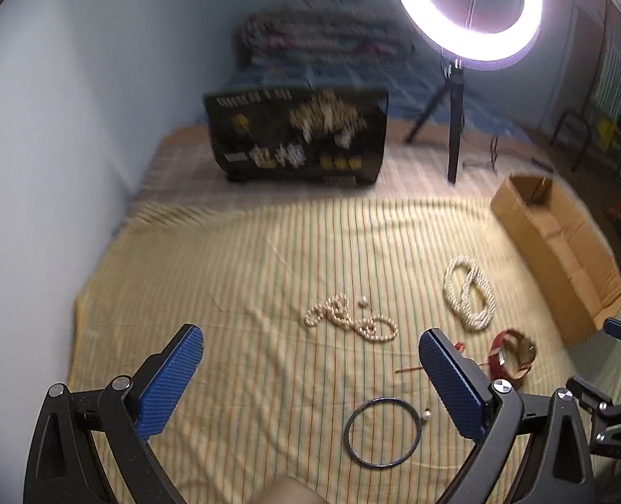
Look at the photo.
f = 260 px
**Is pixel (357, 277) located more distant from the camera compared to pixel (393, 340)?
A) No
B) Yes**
B

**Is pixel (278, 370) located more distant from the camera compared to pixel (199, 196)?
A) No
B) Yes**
A

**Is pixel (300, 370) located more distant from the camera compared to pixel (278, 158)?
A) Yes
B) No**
B

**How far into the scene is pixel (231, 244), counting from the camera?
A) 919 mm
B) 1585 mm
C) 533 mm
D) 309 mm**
D

